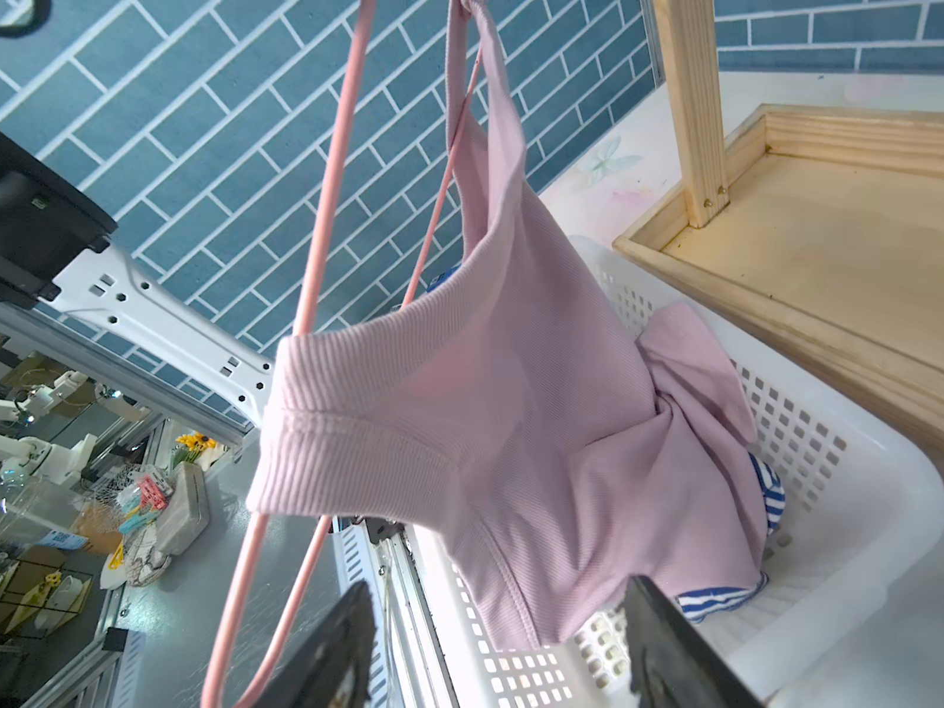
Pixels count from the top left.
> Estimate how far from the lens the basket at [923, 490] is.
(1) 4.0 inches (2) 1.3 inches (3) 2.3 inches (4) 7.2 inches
4
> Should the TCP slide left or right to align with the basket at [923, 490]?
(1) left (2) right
2
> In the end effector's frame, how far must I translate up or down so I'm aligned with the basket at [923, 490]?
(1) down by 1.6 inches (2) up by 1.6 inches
1
